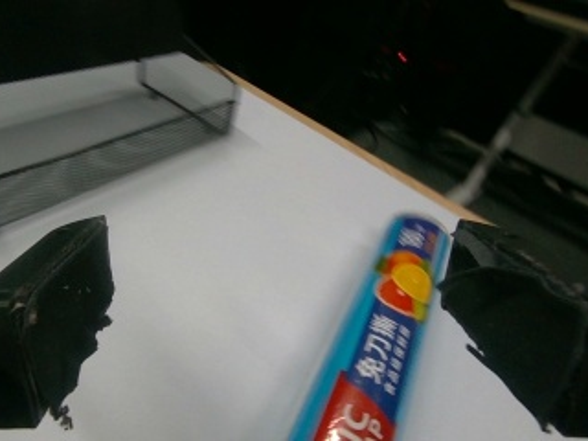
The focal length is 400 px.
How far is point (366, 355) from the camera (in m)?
0.237
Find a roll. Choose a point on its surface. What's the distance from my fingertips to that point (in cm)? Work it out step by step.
Where the fingertips would meet: pixel (268, 243), depth ≈ 11.2 cm
Roll: pixel (381, 339), depth ≈ 24.7 cm
Ahead = object depth − fingertip depth = 24.7 − 11.2 = 13.5 cm
Right of the fingertips ≈ 8.1 cm
Down from the fingertips ≈ 6.7 cm
Straight-line distance = √(ahead² + right² + down²) = √(13.5² + 8.1² + 6.7²) = 17.1 cm
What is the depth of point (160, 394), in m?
0.258
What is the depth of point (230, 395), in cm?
26.4
